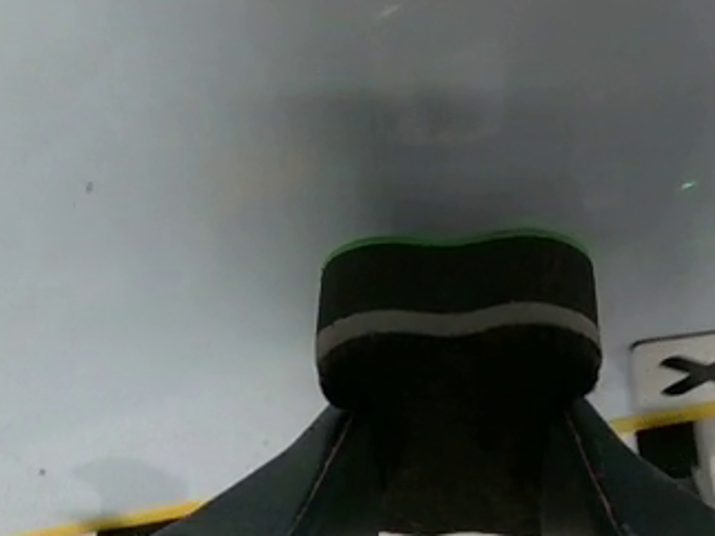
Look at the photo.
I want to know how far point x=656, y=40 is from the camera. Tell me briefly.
Maybe 9.9 cm.
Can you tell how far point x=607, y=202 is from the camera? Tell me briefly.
About 12.0 cm from the camera.
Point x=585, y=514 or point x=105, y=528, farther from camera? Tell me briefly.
The more distant is point x=105, y=528.
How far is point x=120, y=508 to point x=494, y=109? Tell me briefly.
It's about 15.1 cm.
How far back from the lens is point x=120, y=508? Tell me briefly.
21.4 cm, roughly.
